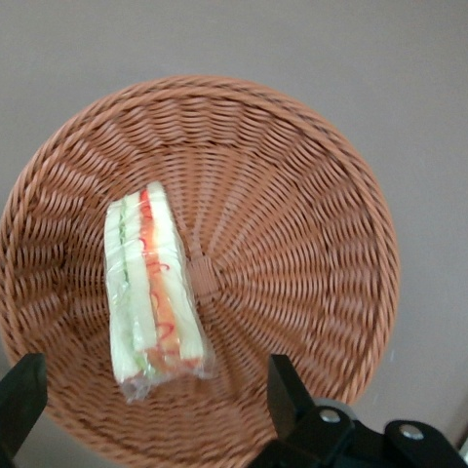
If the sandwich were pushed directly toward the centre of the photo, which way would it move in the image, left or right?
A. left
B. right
B. right
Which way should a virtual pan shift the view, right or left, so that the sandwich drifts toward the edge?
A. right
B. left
A. right
